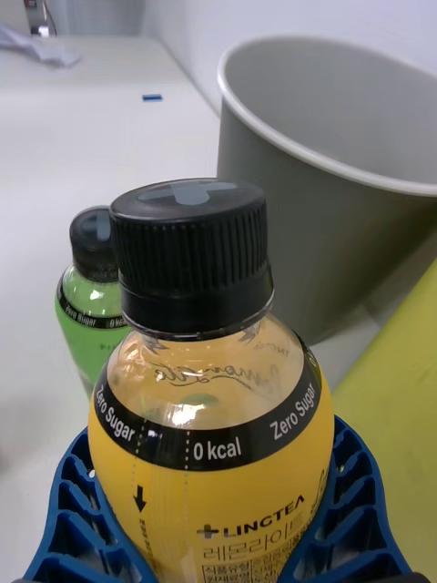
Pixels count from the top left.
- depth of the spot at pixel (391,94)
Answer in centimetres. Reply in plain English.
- The camera is separated from the spot at pixel (391,94) by 31.2 cm.
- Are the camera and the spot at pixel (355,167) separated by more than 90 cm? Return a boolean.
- False
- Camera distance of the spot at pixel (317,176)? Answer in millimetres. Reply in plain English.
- The depth of the spot at pixel (317,176) is 188 mm.
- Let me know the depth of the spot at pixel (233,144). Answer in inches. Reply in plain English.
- The distance from the camera to the spot at pixel (233,144) is 9.0 in.
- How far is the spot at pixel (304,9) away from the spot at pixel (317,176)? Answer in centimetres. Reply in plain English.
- In the real scene, the spot at pixel (304,9) and the spot at pixel (317,176) are separated by 35.0 cm, point to point.
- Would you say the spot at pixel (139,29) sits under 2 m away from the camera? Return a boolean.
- True
